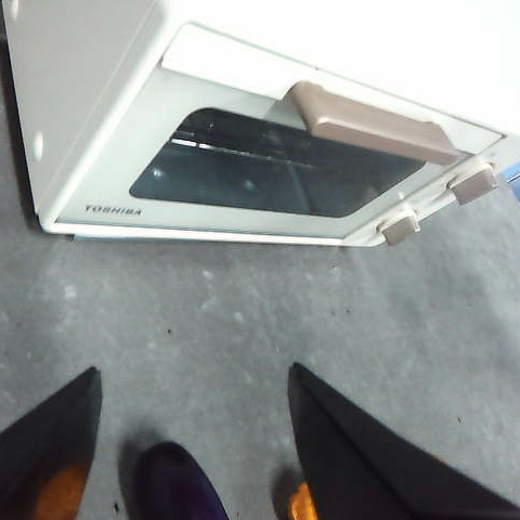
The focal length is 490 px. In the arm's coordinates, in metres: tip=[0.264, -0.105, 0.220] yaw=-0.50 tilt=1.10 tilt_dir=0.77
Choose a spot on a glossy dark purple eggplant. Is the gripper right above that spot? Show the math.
Glossy dark purple eggplant: at (172, 490)
Where the gripper would land: below the picture
Error right in the picture ~ 0.079 m
Error up in the picture ~ 0.017 m
Picture right, in the arm's axes = (cos(yaw), sin(yaw)) = (cos(-0.50), sin(-0.50)) = (0.878, -0.479)
Picture up, in the arm's axes = (-sin(yaw), cos(yaw)) = (0.479, 0.878)
Move = error right * picture right + error up * picture up = 0.079 * (0.878, -0.479) + 0.017 * (0.479, 0.878) = (0.078, -0.023) m
Target = tip + move = (0.264, -0.105) + (0.078, -0.023) = (0.342, -0.128) m
Length of the move = sqrt(0.078**2 + (-0.023)**2) = 0.081 m
Lined up (within 0.02 m)? 0.081 >= 0.02, so no
